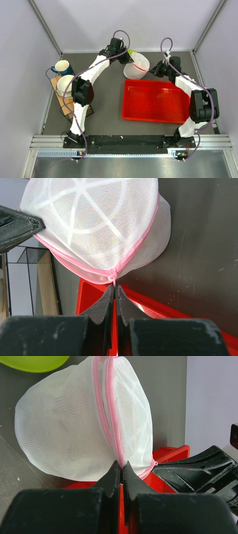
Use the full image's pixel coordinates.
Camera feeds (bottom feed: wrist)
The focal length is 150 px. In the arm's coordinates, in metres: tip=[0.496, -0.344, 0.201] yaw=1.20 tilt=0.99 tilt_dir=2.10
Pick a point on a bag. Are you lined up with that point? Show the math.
Bag: pixel (78, 426)
Where the gripper would land if it went straight down: (61, 445)
Offset right in the picture ≈ -0.028 m (as if seen from straight overhead; perspective puts the point's pixel right of the landing spot)
Offset up in the picture ≈ 0.037 m
Picture right, in the arm's axes = (cos(yaw), sin(yaw)) = (cos(1.20), sin(1.20)) = (0.362, 0.932)
Picture up, in the arm's axes = (-sin(yaw), cos(yaw)) = (-0.932, 0.362)
Move = offset right × picture right + offset up × picture up = -0.028 × (0.362, 0.932) + 0.037 × (-0.932, 0.362) = (-0.045, -0.013) m
New position = tip + move = (0.496, -0.344) + (-0.045, -0.013) = (0.451, -0.357) m
Distance to move = √((-0.045)² + (-0.013)²) = 0.047 m
Lined up (within 0.02 m)? 0.047 ≥ 0.02, so no
